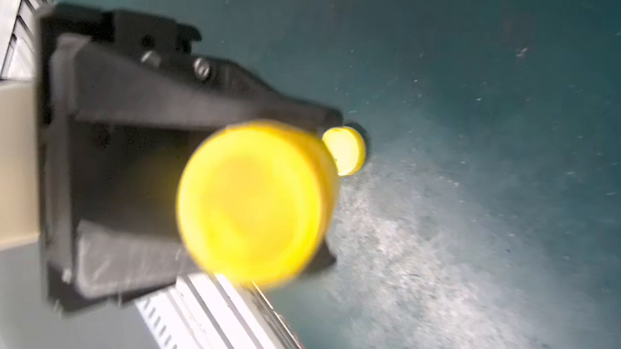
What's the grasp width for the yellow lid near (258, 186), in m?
0.033 meters
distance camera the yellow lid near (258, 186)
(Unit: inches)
3.6 inches
